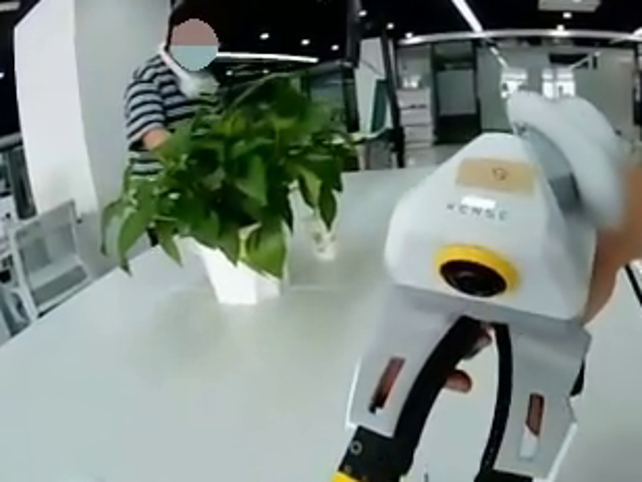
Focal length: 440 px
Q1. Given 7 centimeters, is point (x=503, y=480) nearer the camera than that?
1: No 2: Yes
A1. 1

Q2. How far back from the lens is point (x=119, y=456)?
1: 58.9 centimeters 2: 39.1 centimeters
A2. 2

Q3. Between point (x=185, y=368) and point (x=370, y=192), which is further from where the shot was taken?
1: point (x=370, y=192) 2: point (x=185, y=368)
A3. 1

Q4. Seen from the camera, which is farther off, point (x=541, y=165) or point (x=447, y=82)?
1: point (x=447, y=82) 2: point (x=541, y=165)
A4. 1

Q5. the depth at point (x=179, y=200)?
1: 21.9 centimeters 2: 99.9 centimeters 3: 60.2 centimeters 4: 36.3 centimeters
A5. 3

